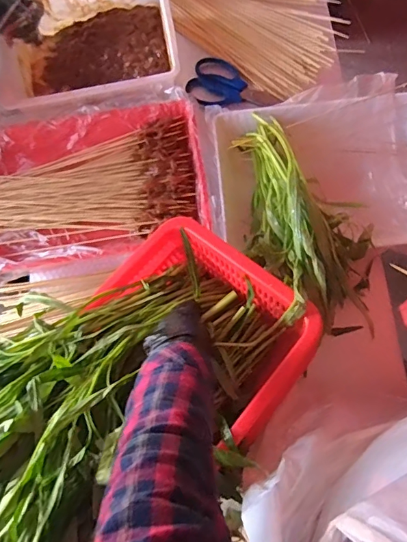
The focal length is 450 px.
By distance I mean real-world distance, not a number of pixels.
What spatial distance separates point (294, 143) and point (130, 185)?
0.291 m

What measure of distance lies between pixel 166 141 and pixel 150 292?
0.965ft

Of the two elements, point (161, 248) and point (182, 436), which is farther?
point (161, 248)

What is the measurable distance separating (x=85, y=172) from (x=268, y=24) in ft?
1.526

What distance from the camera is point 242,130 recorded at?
0.766 metres

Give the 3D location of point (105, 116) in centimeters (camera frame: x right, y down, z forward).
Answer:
(-16.5, -26.5, 76.9)

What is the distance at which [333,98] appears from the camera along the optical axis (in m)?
0.753

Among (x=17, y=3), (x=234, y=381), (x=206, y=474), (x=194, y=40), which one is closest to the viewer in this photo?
(x=206, y=474)

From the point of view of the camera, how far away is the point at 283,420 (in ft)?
1.998

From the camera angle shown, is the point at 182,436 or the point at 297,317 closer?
the point at 182,436

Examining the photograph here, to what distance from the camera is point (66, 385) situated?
0.564 meters

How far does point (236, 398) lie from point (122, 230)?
338 millimetres

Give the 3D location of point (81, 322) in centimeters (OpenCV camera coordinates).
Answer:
(-15.5, 6.6, 60.0)

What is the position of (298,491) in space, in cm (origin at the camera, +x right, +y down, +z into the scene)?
(9.7, 22.2, 46.0)

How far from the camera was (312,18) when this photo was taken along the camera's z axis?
0.848m

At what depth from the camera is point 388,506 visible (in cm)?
19.5

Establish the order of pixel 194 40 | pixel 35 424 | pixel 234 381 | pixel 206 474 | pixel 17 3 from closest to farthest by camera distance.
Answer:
pixel 206 474 → pixel 35 424 → pixel 234 381 → pixel 17 3 → pixel 194 40

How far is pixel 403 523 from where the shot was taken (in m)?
0.180

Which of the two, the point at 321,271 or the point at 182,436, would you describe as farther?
the point at 321,271

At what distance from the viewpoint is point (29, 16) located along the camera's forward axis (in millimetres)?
715

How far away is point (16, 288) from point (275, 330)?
44.5cm

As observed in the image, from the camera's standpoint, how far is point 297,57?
0.833m

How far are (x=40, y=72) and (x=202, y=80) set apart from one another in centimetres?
30.4
